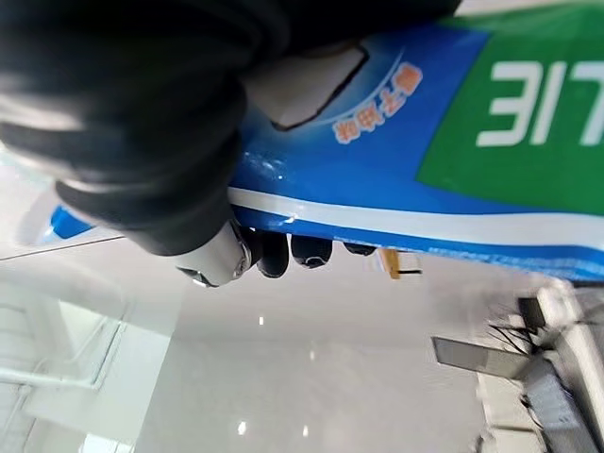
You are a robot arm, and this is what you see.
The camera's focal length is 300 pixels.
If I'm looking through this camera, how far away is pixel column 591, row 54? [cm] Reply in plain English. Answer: The depth of pixel column 591, row 54 is 6.3cm.
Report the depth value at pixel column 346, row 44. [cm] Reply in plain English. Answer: Looking through the camera, pixel column 346, row 44 is about 7.7cm away.
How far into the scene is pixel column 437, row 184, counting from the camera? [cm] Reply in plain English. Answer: The image puts pixel column 437, row 184 at a depth of 8.8cm.
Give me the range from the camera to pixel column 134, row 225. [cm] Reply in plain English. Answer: The depth at pixel column 134, row 225 is 8.1cm.
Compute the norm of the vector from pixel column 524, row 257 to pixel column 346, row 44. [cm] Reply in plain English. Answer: Measured point to point, pixel column 524, row 257 and pixel column 346, row 44 are 7.4cm apart.
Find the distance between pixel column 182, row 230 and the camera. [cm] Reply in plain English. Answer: Pixel column 182, row 230 lies at roughly 8.8cm from the camera.
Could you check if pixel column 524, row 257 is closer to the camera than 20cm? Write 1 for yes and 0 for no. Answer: 1
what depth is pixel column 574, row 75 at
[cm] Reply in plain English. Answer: The distance between the lens and pixel column 574, row 75 is 6.6cm.
